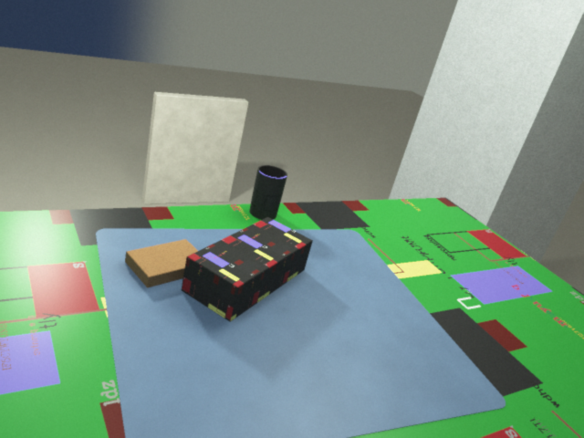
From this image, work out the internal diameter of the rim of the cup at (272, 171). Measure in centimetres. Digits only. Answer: 5
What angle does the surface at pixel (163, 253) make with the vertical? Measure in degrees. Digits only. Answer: 90
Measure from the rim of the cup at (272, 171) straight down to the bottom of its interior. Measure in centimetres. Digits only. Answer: 8
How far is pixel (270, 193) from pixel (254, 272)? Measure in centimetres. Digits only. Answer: 25
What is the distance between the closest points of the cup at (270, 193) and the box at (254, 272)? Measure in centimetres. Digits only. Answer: 9
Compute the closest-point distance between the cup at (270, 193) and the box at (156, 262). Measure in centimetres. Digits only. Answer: 17
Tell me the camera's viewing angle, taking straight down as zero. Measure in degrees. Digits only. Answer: 63
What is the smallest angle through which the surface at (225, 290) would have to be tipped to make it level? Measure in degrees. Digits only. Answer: 90
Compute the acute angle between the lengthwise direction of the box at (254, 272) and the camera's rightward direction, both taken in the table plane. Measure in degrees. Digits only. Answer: 57
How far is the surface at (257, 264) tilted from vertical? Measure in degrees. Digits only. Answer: 90
